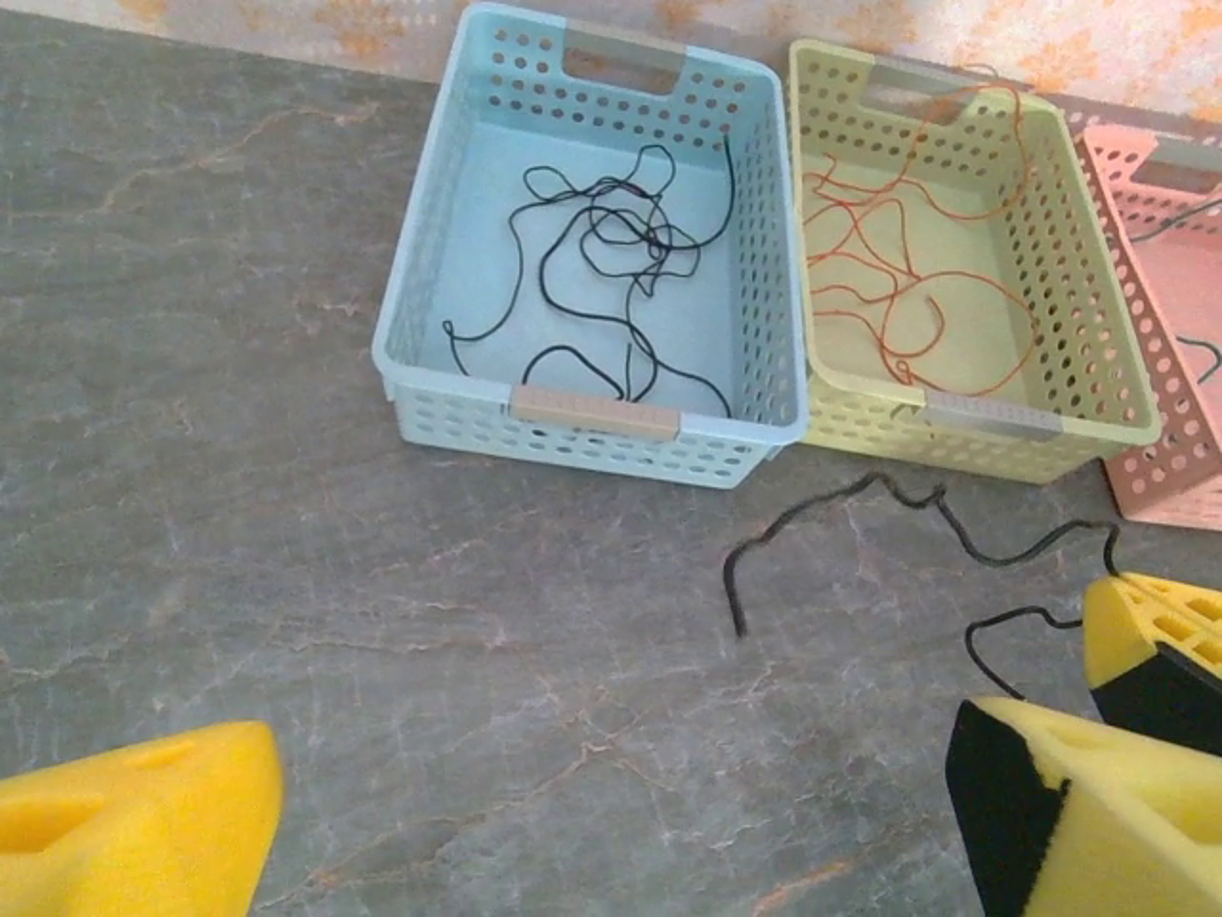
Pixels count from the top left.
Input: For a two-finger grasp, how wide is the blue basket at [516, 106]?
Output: 8.3 in
